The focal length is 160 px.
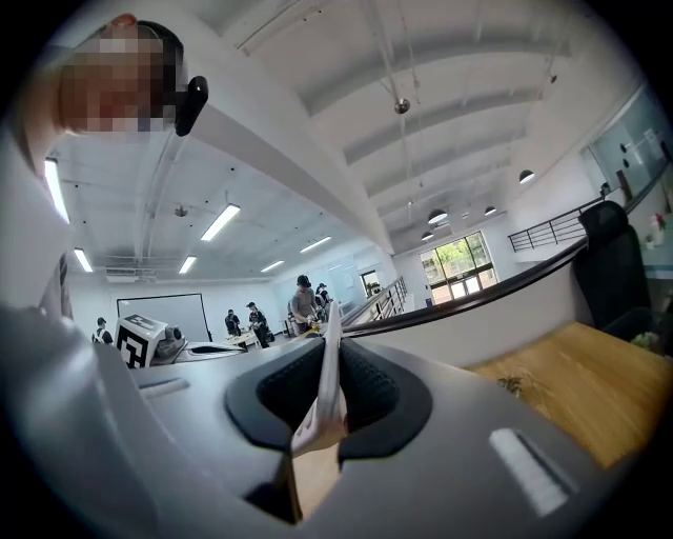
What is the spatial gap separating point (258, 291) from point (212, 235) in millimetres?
4320

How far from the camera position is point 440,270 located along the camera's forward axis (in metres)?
5.854

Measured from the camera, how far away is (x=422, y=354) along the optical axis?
22.86 inches

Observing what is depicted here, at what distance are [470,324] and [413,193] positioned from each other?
18.122 feet

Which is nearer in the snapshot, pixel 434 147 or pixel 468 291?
pixel 434 147

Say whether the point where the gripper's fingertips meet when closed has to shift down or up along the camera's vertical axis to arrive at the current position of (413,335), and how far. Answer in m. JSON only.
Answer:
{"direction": "down", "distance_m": 0.249}

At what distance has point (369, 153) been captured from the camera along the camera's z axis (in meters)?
2.833

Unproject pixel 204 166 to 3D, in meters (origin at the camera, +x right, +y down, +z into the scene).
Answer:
(-2.219, -1.670, 1.993)

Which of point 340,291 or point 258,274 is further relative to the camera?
point 258,274

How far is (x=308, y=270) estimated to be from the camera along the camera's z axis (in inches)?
243.78

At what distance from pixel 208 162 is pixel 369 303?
3324mm

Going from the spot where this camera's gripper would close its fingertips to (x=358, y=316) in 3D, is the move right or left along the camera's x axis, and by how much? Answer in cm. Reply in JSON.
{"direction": "right", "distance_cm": 21.7}

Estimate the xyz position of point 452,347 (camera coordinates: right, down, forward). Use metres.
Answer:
(0.487, 0.344, 0.524)

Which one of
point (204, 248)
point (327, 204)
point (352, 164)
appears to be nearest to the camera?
point (327, 204)

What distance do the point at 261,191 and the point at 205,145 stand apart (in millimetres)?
1564

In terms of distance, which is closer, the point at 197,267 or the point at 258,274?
the point at 197,267

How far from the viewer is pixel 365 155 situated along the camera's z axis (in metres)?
2.876

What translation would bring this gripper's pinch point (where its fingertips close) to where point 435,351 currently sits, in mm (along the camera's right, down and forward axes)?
(433, 311, 449)

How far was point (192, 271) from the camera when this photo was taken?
14.585 feet

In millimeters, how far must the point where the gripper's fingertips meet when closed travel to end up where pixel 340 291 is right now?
5700

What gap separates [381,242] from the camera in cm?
444.5

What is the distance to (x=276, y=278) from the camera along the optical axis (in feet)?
21.530

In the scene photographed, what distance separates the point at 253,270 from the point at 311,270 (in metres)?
2.741

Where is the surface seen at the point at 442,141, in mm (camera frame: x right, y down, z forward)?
(2656, -3050, 2890)

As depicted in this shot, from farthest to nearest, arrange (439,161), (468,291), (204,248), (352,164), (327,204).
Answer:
1. (468,291)
2. (204,248)
3. (439,161)
4. (352,164)
5. (327,204)

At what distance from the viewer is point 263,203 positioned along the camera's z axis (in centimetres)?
362.8

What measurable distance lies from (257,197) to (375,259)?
417.9cm
